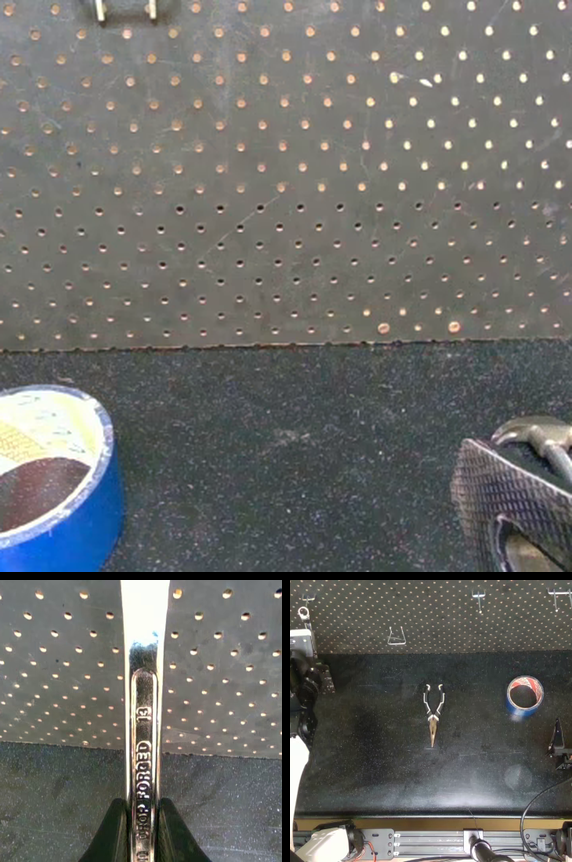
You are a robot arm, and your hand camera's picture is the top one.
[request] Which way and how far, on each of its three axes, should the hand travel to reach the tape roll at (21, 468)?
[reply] 11.0 cm to the left, 14.7 cm down, 13.0 cm forward
